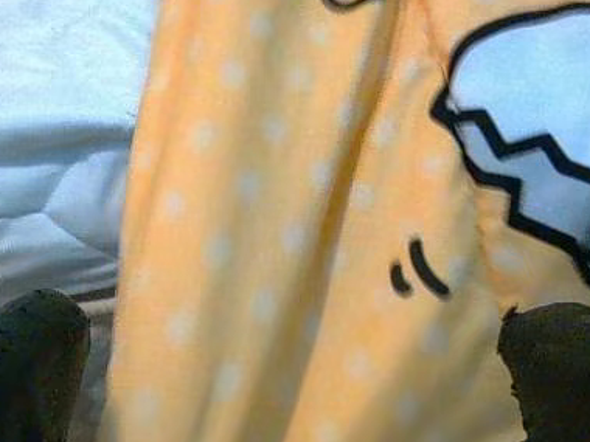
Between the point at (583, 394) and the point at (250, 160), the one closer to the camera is the point at (583, 394).
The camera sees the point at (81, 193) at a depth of 325 mm.
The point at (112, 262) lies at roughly 344 mm from the camera.
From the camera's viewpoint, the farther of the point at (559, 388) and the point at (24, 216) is the point at (24, 216).
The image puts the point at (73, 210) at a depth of 328 mm.
